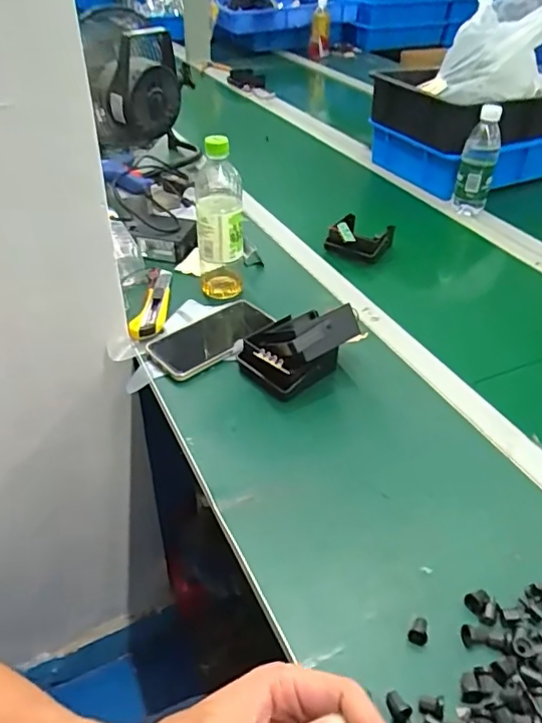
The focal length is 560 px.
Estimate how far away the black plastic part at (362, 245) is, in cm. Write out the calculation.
Endpoints: (328, 229), (390, 247)
Physical size ≈ 10.9 cm
Size in pixels = √((390 - 328)² + (247 - 229)²) = 65 px
Distance = focal length · physical size / size in pixels = 560 · 10.9 / 65 = 93.9 cm
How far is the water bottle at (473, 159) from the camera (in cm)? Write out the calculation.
Endpoints: (493, 103), (463, 214)
Physical size ≈ 20.6 cm
Size in pixels = √((493 - 463)² + (214 - 103)²) = 115 px
Distance = focal length · physical size / size in pixels = 560 · 20.6 / 115 = 100.3 cm
